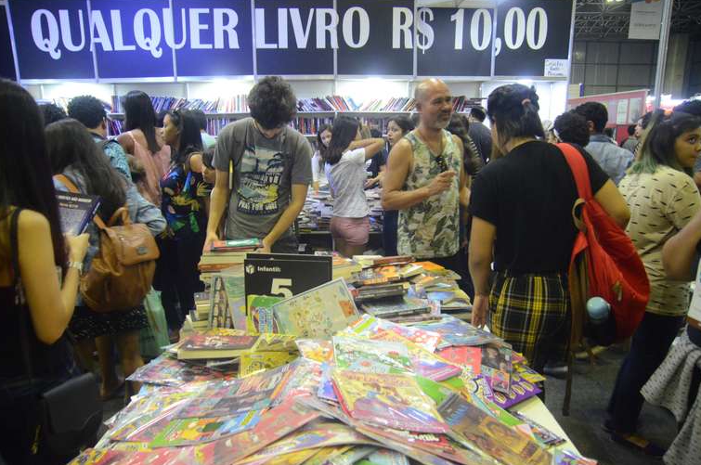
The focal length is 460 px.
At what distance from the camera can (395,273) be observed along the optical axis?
1.91 metres

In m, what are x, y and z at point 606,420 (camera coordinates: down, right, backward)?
(0.96, 1.31, -2.37)

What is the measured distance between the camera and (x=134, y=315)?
2.37 m

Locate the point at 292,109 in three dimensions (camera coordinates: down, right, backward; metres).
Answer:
(-0.57, -0.27, -2.17)

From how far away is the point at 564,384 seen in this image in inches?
111

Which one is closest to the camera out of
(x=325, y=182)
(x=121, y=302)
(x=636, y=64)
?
(x=121, y=302)

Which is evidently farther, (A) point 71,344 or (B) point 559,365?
(B) point 559,365

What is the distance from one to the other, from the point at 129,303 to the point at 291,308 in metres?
1.21

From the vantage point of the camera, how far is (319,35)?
5.75 metres

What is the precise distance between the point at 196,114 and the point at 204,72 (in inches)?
116

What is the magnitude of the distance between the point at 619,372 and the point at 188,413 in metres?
2.16

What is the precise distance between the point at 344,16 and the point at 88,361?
16.0 ft

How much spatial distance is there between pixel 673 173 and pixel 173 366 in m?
2.13

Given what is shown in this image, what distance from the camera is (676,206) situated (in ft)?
6.53

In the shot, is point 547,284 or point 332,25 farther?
point 332,25

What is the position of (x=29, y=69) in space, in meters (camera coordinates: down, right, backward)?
(-2.08, -4.09, -5.91)

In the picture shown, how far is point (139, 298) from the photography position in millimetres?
2188

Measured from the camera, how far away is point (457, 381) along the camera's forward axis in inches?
41.7

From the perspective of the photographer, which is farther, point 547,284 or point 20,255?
point 547,284

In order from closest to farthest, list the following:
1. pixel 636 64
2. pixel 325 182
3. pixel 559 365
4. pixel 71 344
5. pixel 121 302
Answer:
pixel 71 344 < pixel 121 302 < pixel 559 365 < pixel 325 182 < pixel 636 64

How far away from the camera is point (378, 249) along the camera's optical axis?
4140 mm

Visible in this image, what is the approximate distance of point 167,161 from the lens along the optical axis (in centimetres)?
346

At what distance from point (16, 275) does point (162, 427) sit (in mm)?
529
